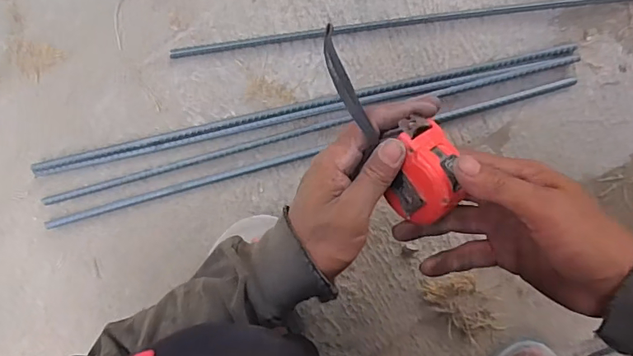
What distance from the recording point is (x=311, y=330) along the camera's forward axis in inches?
21.07

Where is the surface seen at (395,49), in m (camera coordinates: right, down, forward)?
(0.088, -0.143, 0.519)

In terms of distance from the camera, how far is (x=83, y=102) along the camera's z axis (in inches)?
20.21

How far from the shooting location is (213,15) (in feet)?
1.684

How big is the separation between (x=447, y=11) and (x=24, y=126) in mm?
483

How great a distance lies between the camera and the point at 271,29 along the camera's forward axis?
1.704 feet

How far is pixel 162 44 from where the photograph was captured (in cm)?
50.7

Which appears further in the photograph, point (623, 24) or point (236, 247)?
point (623, 24)

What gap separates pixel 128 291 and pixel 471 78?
1.483 feet

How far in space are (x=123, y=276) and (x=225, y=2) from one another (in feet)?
1.073

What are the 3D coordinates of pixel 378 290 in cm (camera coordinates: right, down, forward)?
(7.2, 13.0, 53.9)

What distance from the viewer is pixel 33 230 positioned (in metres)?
0.516

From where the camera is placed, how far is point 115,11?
50.4 cm

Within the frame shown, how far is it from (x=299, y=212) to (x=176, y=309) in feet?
0.371

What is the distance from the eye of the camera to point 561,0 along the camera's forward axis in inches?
20.54

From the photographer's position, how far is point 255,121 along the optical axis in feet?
1.690

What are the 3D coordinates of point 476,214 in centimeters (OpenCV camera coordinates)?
(12.2, 2.8, 35.4)

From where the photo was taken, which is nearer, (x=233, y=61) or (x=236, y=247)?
(x=236, y=247)

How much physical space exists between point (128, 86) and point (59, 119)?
8.5 cm

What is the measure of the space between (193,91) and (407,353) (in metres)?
0.386

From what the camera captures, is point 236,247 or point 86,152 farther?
point 86,152
